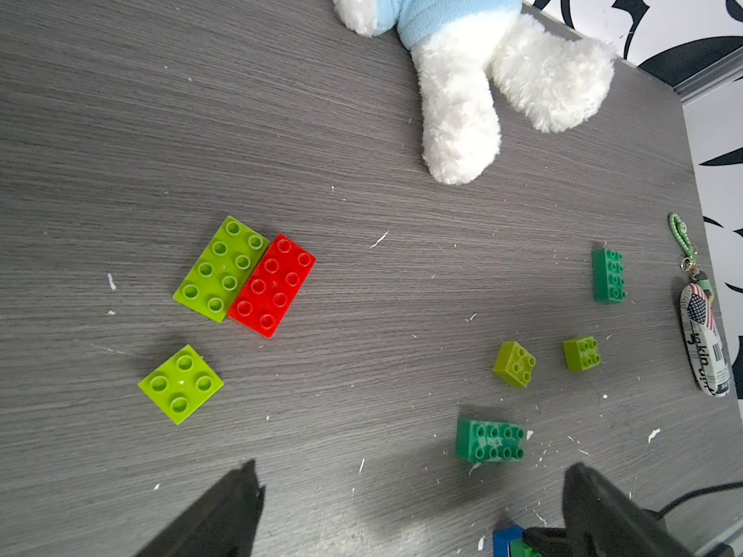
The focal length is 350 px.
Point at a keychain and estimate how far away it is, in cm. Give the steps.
Position in the image: (707, 357)
Endpoints: (679, 216), (715, 395)
Span in the image = sqrt((715 - 679)^2 + (395 - 216)^2) = 183 px
Physical span ≈ 27.8 cm
Depth = focal length * physical span / span in the image = 350 * 27.8 / 183 = 53.2 cm
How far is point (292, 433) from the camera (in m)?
0.250
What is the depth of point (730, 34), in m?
0.615
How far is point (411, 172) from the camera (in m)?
0.339
